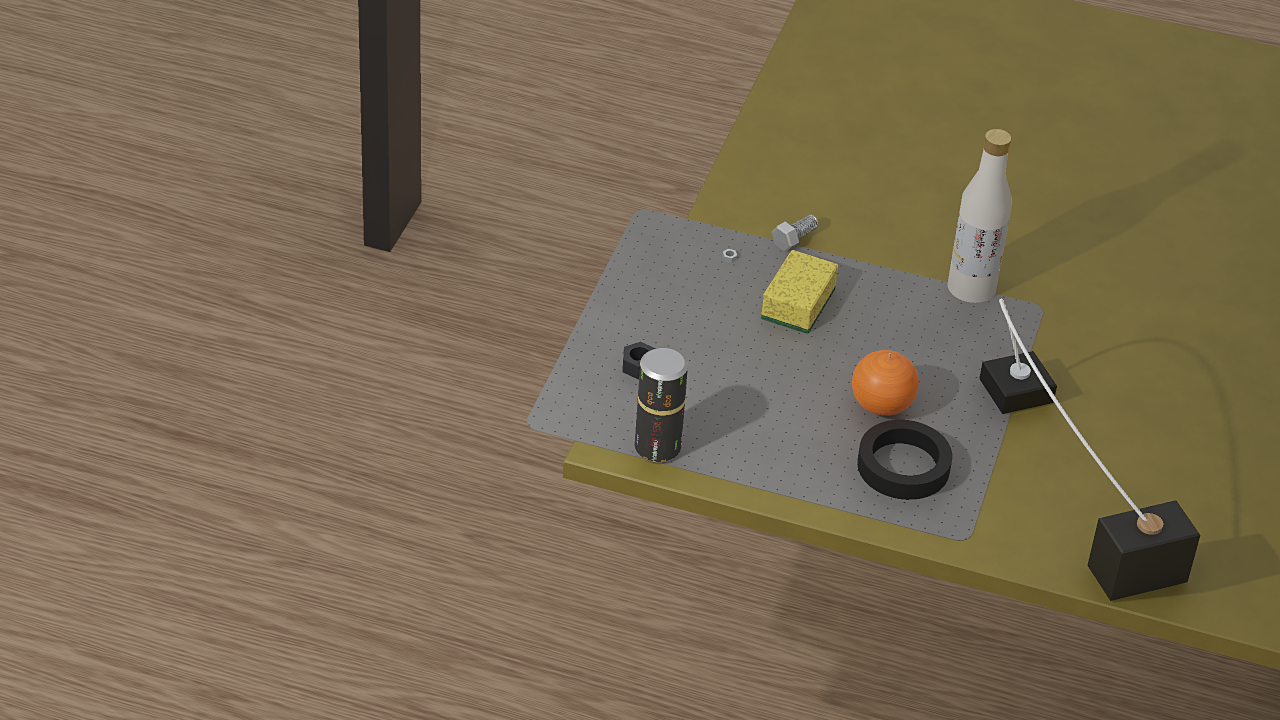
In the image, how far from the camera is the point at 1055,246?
3.360 m

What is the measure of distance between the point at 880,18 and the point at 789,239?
53.7 cm

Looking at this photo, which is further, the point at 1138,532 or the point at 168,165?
the point at 168,165

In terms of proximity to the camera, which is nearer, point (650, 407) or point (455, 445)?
point (650, 407)

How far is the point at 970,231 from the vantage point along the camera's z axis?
320.2 cm

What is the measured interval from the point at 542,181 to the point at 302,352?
24.04 inches

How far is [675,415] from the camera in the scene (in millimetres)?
2989

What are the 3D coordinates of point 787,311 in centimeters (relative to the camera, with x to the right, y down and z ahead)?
(17.6, -5.8, 320.1)

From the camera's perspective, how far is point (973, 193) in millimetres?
3178

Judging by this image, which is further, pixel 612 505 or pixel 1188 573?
pixel 612 505

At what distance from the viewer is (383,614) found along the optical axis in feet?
13.140

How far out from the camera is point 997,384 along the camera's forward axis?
3119 millimetres

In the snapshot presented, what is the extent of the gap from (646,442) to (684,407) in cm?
5.9

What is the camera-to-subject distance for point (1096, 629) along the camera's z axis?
4056 millimetres

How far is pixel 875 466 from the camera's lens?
3016 mm

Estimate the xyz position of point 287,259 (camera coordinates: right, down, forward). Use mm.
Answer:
(-603, -172, 4594)

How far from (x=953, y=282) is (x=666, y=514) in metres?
1.037
